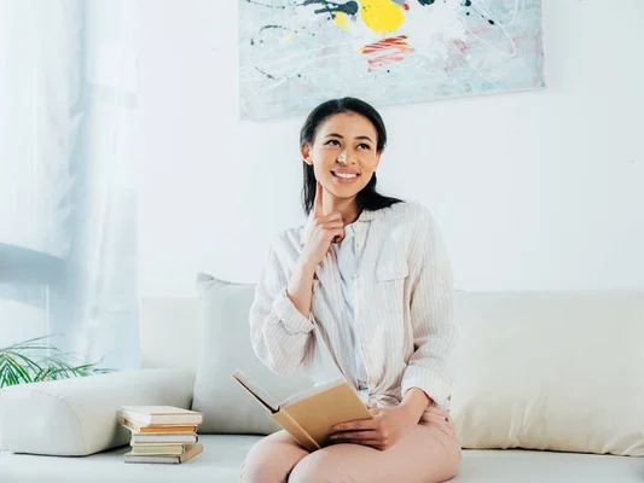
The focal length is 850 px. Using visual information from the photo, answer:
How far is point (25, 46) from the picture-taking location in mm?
3114

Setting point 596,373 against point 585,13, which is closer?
point 596,373

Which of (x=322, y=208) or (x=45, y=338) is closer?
(x=322, y=208)

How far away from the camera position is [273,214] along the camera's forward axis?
9.35ft

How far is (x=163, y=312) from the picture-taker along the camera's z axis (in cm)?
265

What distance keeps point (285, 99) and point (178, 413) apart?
1.19 meters

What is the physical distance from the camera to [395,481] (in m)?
1.52

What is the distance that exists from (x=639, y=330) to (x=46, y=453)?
1.45 m

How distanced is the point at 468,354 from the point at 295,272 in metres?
0.59

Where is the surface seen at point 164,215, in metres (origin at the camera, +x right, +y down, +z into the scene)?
(-0.56, -0.09, 3.01)

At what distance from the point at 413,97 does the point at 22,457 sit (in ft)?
4.97

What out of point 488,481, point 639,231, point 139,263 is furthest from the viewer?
point 139,263

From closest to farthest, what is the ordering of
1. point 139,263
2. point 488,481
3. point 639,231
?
point 488,481 < point 639,231 < point 139,263

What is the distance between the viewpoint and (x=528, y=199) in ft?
8.24

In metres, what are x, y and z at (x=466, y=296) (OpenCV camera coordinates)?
(0.38, 0.14, 2.22)

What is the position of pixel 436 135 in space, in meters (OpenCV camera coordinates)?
(0.35, -0.33, 2.63)

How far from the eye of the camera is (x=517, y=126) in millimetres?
2532

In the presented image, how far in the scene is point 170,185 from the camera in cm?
301

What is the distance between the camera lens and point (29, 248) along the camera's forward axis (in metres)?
3.09

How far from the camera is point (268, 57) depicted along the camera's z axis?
2.82 metres

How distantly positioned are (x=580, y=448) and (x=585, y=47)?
3.77 ft

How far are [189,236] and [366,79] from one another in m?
0.84

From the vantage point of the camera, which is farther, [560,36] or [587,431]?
[560,36]
